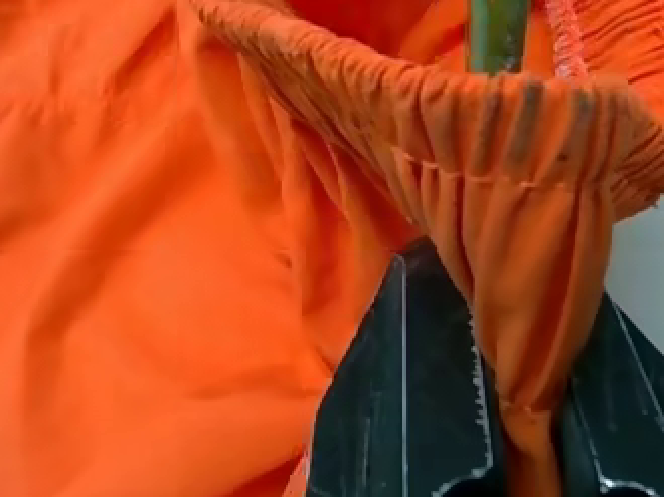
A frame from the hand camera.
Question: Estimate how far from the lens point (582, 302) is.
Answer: Its depth is about 6.5 centimeters.

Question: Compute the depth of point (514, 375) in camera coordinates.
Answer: 6.7 centimeters from the camera.

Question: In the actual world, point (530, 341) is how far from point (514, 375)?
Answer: Estimated: 0.3 centimeters.

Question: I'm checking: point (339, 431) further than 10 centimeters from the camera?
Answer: No.

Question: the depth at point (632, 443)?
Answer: Point (632, 443) sits about 6.1 centimeters away.

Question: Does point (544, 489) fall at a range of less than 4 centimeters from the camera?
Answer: No.

